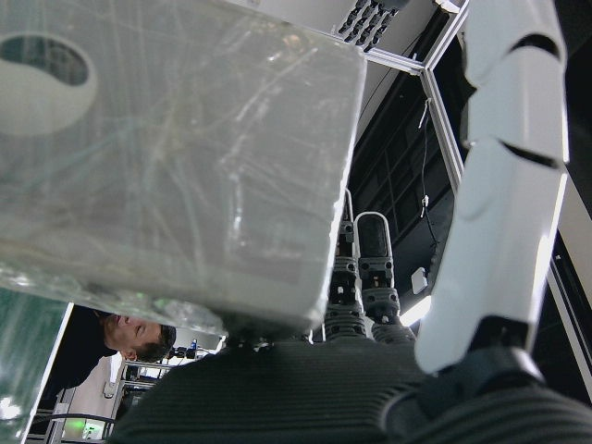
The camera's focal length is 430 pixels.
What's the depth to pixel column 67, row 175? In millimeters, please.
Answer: Its depth is about 89 millimeters.
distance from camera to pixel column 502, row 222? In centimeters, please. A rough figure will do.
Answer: 7 centimeters from the camera.
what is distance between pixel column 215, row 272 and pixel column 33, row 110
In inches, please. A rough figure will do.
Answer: Roughly 2 inches.
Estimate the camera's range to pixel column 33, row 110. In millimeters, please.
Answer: Pixel column 33, row 110 sits about 91 millimeters away.
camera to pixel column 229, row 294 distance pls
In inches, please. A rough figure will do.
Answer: I'd estimate 3 inches.
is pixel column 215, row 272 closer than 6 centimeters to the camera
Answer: no
